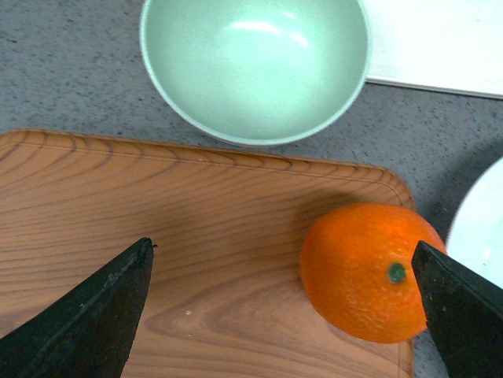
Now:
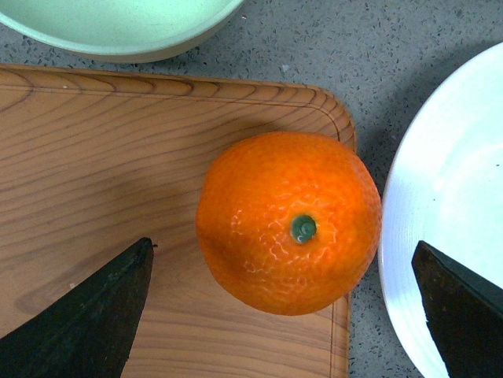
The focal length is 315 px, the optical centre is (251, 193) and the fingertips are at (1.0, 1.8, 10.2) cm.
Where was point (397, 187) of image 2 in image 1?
[454, 251]
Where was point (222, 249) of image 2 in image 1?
[335, 284]
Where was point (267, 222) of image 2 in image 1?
[371, 266]
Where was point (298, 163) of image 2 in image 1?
[391, 225]
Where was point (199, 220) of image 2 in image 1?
[314, 263]
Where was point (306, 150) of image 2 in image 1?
[396, 217]
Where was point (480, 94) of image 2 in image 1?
out of view
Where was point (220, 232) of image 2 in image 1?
[335, 272]
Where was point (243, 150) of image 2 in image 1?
[349, 214]
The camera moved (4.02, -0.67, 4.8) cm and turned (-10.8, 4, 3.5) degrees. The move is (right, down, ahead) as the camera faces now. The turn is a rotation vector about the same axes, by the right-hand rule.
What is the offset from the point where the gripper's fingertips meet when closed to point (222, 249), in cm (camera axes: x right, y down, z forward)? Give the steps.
In image 1: (335, 284)
Lens distortion: small
Without the rotation = (335, 284) rotated by (10.8, -4, -3.5) degrees = (313, 217)
Parallax in x = 313 - 222 = 91 px
Pixels from centre = 313 - 251 = 62 px
Depth = (focal length × move right - pixels from centre × move ahead) / parallax = (315 × 4.02 - 62 × 4.8) / 91 = (1266.3 - 297.6) / 91 = 968.7 / 91 = 10.6 cm
Right of the camera = (x - centre x) × depth / focal length = (222 - 251) × 10.6 / 315 = -1.0 cm
Down from the camera = (y - centre y) × depth / focal length = (249 - 193) × 10.6 / 315 = 1.9 cm
From the fingertips = (right, down, depth) - fingertips = (-1.0, 1.9, 10.6) - (1.0, 1.8, 10.2) = (-2.0, 0.1, 0.4) cm
Between the fingers? yes
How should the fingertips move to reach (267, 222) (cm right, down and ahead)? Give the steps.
In image 1: (371, 266)
Lens distortion: small
Without the rotation = (371, 266) rotated by (10.8, -4, -3.5) degrees = (346, 198)
Parallax in x = 346 - 267 = 79 px
Pixels from centre = 346 - 251 = 95 px
Depth = (focal length × move right - pixels from centre × move ahead) / parallax = (315 × 4.02 - 95 × 4.8) / 79 = (1266.3 - 456) / 79 = 810.3 / 79 = 10.3 cm
Right of the camera = (x - centre x) × depth / focal length = (267 - 251) × 10.3 / 315 = 0.5 cm
Down from the camera = (y - centre y) × depth / focal length = (222 - 193) × 10.3 / 315 = 0.9 cm
From the fingertips = (right, down, depth) - fingertips = (0.5, 0.9, 10.3) - (1.0, 1.8, 10.2) = (-0.5, -0.9, 0.1) cm
Between the fingers? maybe
